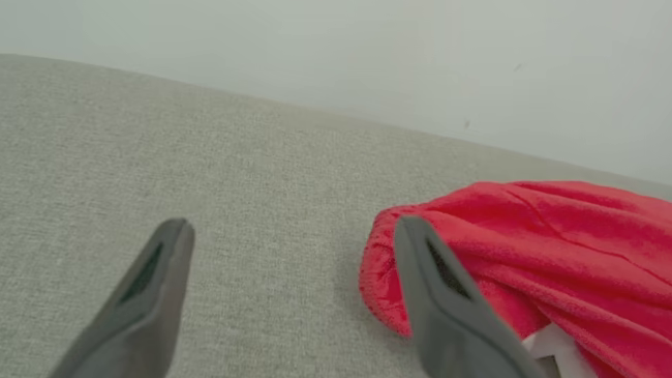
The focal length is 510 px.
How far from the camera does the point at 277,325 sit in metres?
0.207

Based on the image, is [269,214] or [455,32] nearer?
[269,214]

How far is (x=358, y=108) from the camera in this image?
67.7 cm

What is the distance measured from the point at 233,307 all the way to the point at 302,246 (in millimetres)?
52

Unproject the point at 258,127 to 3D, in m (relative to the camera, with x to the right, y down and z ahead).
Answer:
(-0.052, -0.041, 0.340)

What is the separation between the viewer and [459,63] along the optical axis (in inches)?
25.78

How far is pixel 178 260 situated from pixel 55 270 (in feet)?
0.467

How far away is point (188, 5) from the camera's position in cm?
57.6

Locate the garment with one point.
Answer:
[653,316]

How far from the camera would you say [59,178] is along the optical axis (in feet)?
0.806

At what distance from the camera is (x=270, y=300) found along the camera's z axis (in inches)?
8.50

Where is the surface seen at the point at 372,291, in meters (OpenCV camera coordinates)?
(0.014, 0.040, 0.207)

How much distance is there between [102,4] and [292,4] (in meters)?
0.225

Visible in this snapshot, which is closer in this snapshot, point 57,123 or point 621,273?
point 621,273

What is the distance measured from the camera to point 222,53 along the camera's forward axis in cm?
61.6

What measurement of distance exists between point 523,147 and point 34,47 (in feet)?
2.174

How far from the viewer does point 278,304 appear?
21.5 centimetres

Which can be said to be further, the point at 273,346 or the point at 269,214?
the point at 269,214
